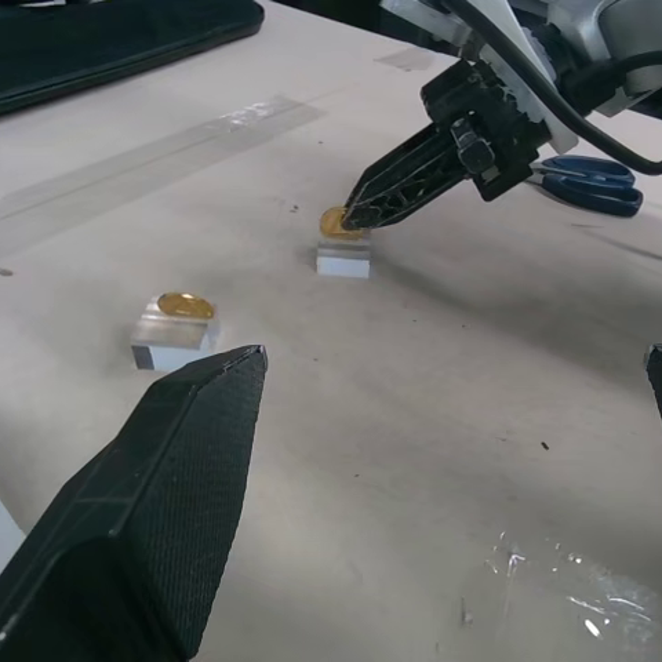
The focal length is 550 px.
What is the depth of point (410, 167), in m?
0.263
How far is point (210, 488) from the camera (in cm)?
7.3
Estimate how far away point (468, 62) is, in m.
0.230
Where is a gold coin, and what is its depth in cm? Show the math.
Pixel: (175, 304)
Endpoints: (157, 303), (212, 308)
Span in the image = sqrt((212 - 157)**2 + (308 - 303)**2) = 55 px
True span ~ 2.3 cm
Distance from the camera = focal length * true span / span in the image = 550 * 2.3 / 55 = 23.0 cm
